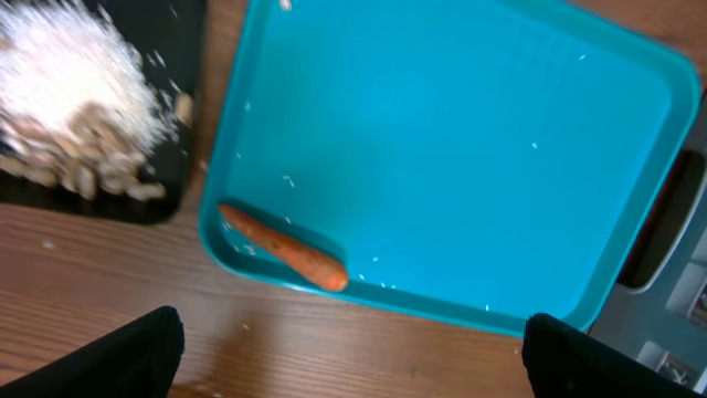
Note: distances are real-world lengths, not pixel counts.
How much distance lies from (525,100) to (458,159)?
8.1 centimetres

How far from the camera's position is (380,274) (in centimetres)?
34.9

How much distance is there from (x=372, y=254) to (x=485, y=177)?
0.129m

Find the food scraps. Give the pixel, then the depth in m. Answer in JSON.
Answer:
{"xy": [76, 111], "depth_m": 0.270}

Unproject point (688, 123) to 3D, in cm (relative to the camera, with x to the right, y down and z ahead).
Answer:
(31.8, -7.3, 33.7)

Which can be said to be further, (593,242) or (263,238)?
(593,242)

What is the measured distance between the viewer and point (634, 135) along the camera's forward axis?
13.76 inches

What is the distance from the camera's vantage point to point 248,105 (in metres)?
0.293

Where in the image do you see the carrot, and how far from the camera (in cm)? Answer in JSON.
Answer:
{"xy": [285, 245], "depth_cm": 30.4}

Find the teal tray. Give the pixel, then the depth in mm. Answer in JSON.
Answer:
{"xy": [464, 132], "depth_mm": 325}

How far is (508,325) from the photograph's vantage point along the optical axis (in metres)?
0.375

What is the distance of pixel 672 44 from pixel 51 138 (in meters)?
0.542

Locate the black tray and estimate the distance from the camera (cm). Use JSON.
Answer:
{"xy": [190, 55], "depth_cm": 27.6}

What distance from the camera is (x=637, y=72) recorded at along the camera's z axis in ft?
1.097

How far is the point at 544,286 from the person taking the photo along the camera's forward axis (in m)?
0.378

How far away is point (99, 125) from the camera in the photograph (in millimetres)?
272

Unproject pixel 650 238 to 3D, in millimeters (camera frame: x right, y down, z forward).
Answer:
(309, 39, 370)

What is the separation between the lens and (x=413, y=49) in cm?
30.2

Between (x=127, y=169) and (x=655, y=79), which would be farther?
(x=655, y=79)

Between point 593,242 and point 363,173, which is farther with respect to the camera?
point 593,242

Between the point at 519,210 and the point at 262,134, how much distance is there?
25.4 centimetres
